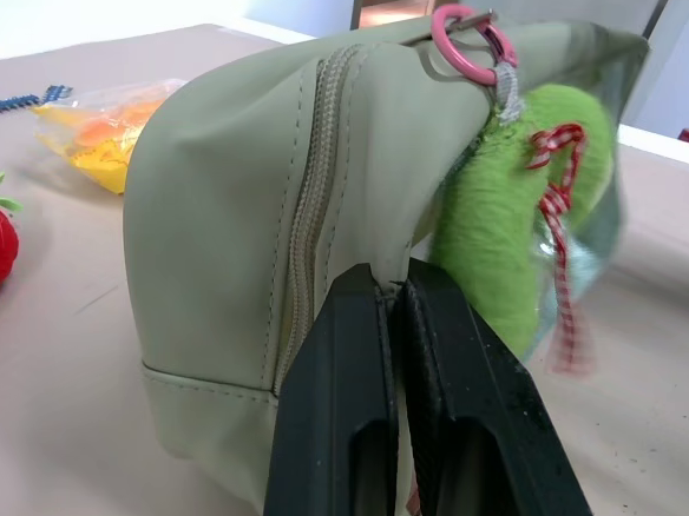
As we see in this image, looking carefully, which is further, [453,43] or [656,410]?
[656,410]

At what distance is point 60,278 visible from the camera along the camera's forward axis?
0.826 ft

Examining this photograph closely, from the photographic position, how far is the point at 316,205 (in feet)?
0.332

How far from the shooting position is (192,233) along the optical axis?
112 mm

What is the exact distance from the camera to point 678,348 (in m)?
0.282

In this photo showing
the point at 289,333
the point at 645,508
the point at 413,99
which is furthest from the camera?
the point at 645,508

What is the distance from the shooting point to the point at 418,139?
88mm

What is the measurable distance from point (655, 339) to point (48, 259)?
14.21 inches

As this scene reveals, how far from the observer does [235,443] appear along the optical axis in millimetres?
131

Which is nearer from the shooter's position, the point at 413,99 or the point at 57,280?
the point at 413,99

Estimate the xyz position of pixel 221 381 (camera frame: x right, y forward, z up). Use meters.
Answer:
(-0.033, 0.125, -0.033)

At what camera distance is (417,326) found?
75mm

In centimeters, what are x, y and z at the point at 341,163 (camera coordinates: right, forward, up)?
(-0.1, 9.6, 2.0)

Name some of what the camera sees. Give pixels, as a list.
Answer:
- pink ring [472, 46]

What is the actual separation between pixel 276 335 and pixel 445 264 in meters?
0.047

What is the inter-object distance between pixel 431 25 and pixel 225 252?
0.070 metres

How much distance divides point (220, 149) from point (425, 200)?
4.7cm

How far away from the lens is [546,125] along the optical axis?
0.099m
